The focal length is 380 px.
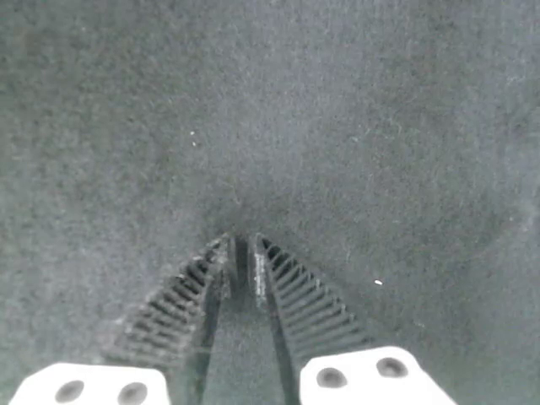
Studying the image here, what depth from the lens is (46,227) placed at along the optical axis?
11.6 centimetres

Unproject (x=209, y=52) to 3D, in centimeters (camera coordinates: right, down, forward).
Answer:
(-1.7, -4.5, 11.9)

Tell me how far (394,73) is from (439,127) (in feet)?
0.081

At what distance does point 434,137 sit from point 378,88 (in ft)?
0.087

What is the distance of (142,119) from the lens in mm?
118

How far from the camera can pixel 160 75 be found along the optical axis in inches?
4.63

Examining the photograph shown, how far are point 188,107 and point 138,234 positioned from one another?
0.140ft

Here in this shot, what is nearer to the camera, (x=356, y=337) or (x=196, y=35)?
(x=356, y=337)

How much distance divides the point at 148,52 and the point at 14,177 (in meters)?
0.054

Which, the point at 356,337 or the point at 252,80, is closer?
the point at 356,337

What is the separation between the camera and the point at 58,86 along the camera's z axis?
113 millimetres

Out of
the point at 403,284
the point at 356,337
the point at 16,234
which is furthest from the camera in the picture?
the point at 403,284

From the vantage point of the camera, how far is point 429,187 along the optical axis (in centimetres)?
13.5

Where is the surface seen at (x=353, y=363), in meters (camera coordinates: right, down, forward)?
(0.018, 0.033, 0.077)

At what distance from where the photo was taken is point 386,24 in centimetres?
12.8

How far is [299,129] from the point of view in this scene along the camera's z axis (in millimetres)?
127

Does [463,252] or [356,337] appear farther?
[463,252]

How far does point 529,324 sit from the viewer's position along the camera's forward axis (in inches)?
5.77

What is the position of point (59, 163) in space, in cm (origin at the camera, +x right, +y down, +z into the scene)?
(-6.1, -1.0, 11.5)

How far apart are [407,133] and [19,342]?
0.466 feet

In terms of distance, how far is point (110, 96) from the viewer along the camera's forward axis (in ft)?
0.380

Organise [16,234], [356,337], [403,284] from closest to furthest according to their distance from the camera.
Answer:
[356,337]
[16,234]
[403,284]

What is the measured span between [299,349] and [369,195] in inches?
2.63
